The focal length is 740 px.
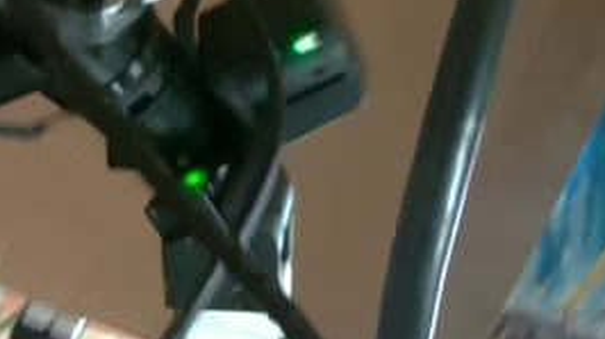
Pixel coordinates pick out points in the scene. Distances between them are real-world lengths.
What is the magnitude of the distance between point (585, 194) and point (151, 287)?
1.948 meters

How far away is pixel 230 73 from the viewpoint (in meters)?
0.331

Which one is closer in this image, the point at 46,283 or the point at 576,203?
the point at 46,283

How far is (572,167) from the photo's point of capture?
1060mm

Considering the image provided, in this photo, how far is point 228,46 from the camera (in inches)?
12.91

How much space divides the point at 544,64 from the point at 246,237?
81.1 cm

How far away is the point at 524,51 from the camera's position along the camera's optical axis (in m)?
1.032

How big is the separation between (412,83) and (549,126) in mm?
215

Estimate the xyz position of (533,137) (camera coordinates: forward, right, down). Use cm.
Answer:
(105.1, 33.9, -4.6)

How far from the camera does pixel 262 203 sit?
347 millimetres

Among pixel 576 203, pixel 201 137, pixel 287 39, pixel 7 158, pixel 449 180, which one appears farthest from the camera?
pixel 576 203

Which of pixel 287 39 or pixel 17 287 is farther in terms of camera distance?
pixel 17 287

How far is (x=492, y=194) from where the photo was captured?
106.1cm

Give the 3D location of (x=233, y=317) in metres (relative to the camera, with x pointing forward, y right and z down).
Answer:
(0.380, -0.033, 0.074)

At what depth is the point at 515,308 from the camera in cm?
258.6

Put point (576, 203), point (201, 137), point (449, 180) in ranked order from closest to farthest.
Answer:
point (449, 180)
point (201, 137)
point (576, 203)

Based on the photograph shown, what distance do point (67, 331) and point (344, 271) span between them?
0.718 m

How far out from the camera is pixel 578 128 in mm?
1051

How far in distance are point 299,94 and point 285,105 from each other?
14 mm

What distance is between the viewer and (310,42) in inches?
12.90

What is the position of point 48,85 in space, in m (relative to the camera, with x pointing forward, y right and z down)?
(0.283, -0.092, -0.031)

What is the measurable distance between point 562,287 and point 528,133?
1.739m
